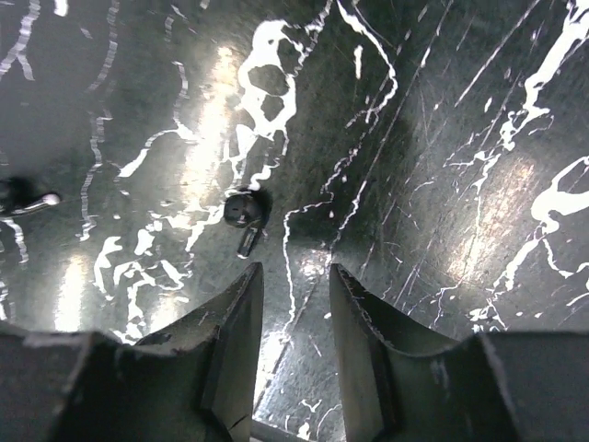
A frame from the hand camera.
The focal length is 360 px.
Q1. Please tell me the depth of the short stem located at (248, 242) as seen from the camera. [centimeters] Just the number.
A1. 17.0

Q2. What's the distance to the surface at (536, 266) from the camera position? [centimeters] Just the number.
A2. 15.7

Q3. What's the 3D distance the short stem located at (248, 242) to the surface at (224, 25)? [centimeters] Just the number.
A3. 9.1

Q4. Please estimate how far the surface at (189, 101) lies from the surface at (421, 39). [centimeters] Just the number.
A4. 9.4

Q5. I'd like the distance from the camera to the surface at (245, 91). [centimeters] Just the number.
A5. 14.6

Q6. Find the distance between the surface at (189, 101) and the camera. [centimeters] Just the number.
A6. 15.1

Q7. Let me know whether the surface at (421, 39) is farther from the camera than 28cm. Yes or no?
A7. No.

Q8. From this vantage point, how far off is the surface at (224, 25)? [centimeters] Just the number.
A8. 13.8

